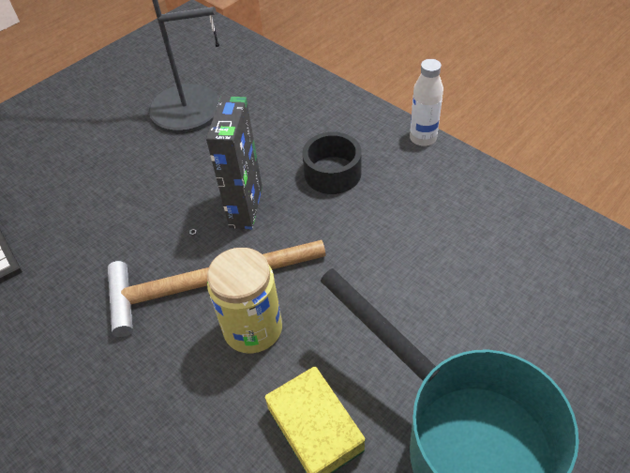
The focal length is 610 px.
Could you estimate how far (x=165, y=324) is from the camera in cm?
84.2

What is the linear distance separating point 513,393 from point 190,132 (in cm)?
68.8

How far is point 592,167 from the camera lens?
2.204 meters

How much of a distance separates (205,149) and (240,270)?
15.49 inches

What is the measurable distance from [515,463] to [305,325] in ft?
1.021

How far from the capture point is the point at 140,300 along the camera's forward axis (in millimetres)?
854

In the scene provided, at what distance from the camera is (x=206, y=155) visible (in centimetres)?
104.7

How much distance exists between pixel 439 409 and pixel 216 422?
0.272m

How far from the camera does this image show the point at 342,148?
100.7 centimetres

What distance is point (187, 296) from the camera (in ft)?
2.851

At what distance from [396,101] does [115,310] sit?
188.1 centimetres

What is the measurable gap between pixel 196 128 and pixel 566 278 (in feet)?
2.153

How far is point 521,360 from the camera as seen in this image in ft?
2.211

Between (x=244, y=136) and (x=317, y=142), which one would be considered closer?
(x=244, y=136)

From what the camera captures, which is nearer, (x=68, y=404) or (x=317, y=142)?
(x=68, y=404)

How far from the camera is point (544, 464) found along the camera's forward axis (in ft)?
2.265

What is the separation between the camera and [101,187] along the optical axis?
1013mm

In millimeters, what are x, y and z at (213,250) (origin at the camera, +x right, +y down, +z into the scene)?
(-151, 20, 918)

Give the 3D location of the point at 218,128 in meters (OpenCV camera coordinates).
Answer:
(-0.126, -0.143, 0.812)

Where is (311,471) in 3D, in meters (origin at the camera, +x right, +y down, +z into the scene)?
(-0.004, 0.257, 0.669)
